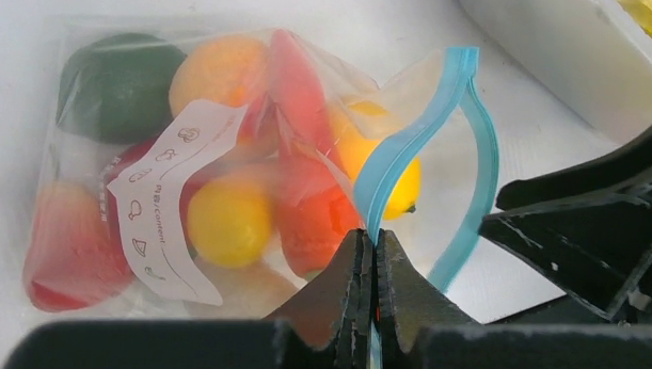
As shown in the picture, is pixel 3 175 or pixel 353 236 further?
pixel 3 175

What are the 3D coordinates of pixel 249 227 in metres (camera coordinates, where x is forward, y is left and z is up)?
(0.228, 0.038, -0.022)

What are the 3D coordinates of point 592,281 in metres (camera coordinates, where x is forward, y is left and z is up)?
(0.216, -0.136, -0.050)

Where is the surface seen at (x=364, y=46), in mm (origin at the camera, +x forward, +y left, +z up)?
(391, -33, 119)

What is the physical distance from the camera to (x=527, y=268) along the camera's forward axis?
424 millimetres

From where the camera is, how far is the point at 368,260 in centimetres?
11.1

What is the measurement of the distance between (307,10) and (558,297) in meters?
0.364

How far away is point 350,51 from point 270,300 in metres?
0.231

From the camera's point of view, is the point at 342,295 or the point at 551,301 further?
the point at 551,301

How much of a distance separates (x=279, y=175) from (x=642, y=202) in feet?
0.574

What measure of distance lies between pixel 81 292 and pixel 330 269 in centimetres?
24.2

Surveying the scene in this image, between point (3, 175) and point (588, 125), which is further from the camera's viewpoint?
point (588, 125)

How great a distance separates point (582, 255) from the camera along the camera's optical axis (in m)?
0.218

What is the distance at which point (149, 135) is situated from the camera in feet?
0.998

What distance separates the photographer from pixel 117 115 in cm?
31.5

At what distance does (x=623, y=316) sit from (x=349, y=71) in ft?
0.874

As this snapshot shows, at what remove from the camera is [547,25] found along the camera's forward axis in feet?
1.095

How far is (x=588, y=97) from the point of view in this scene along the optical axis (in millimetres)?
391

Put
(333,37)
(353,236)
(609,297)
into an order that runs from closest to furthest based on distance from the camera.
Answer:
(353,236), (609,297), (333,37)

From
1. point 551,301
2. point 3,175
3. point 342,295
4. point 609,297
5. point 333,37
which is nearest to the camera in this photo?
point 342,295

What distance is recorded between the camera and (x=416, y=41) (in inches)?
15.83

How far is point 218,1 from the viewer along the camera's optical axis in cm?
36.6

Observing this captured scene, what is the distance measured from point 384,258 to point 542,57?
0.349 metres
